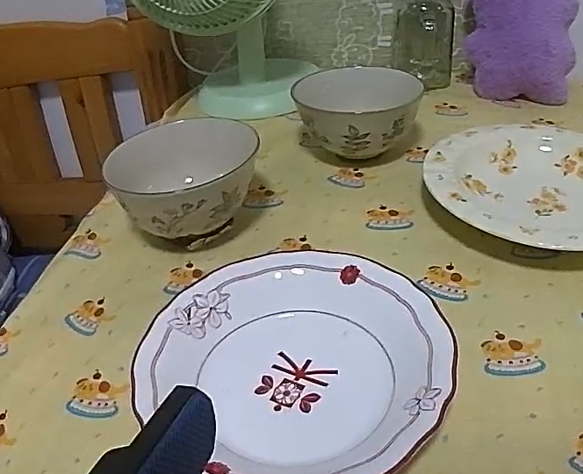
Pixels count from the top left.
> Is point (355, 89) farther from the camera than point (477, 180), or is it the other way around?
point (355, 89)
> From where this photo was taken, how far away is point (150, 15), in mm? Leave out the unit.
563
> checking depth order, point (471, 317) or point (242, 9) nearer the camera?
point (471, 317)
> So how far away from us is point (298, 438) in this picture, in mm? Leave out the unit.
270
